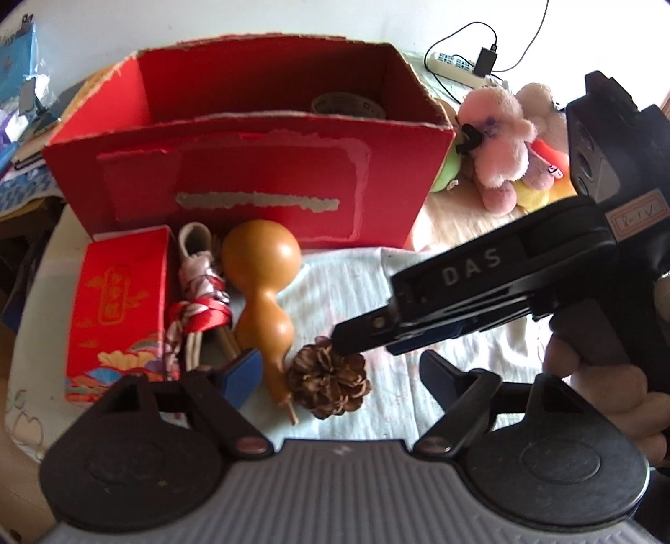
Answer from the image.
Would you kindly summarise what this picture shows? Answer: The picture shows black gripper equipment in front of a cloth-covered surface holding a red box, a gourd, a pine cone and several other items.
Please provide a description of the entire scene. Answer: A large open red box stands on a cloth-covered surface, with a smaller red package, a bundle wrapped in patterned fabric, a gourd and a pine cone in front of it. Plush toys and a power strip with black cables are visible behind it to the right. Black gripper equipment occupies the foreground, and a hand is visible at the right edge.
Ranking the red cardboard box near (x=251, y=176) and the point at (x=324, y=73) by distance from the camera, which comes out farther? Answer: The point at (x=324, y=73) is the more distant one.
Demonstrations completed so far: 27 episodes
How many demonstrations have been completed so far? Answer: A total of 27 episodes have been completed so far.
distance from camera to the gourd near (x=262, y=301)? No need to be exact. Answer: 199mm.
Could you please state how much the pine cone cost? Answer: The price of the pine cone cannot be determined from the photo.
